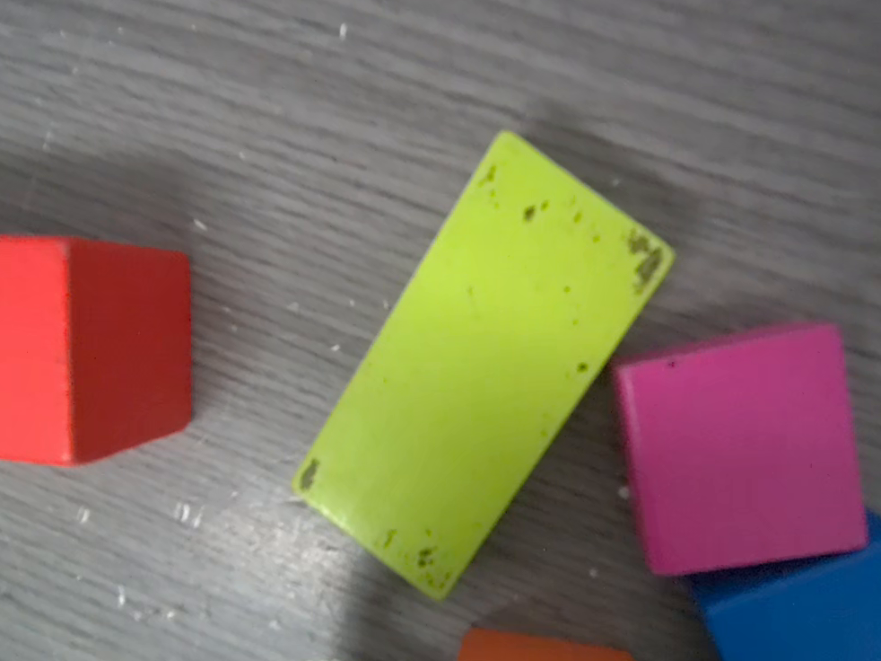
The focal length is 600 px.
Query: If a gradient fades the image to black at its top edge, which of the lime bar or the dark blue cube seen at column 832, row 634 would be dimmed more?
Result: the lime bar
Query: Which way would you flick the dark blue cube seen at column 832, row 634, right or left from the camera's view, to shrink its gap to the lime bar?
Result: left
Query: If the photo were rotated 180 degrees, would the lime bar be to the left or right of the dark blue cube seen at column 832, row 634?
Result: right
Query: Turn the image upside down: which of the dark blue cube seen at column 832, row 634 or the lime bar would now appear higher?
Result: the dark blue cube
